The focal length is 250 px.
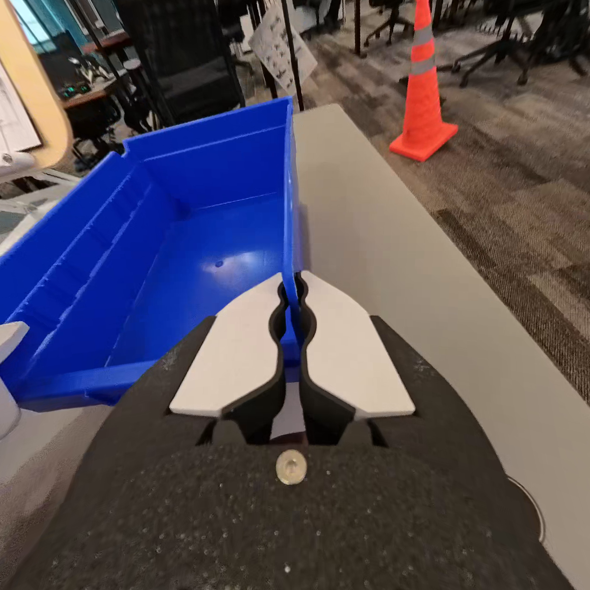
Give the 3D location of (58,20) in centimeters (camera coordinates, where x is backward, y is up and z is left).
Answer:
(-390.8, 432.5, 371.3)

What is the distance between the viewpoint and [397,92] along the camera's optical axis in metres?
2.298

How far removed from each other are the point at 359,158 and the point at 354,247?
0.199 meters

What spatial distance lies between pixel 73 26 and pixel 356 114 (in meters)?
5.048

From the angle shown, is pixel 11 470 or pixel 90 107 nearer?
pixel 11 470

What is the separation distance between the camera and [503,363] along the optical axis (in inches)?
7.10

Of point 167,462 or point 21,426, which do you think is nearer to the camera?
point 167,462

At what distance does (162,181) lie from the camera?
335mm

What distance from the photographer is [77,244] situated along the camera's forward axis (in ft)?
0.729

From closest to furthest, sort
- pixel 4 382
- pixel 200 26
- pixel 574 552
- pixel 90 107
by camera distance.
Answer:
1. pixel 574 552
2. pixel 4 382
3. pixel 200 26
4. pixel 90 107

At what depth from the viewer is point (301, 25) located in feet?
14.620

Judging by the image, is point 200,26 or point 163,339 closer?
point 163,339

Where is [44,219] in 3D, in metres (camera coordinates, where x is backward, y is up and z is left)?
(-0.205, 0.062, 0.205)

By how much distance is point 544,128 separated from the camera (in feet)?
4.968

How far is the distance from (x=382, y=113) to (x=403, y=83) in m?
0.624

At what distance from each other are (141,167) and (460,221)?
4.465 feet

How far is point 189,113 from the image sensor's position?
1.525 metres

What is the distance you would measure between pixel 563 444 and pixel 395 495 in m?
0.181

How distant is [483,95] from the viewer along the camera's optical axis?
6.297 ft

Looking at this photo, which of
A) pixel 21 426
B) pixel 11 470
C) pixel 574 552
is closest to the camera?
pixel 574 552

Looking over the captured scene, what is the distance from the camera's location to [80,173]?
9.377 feet

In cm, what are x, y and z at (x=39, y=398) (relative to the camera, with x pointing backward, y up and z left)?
(-15.6, -6.4, 15.9)

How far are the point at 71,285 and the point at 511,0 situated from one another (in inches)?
111.14
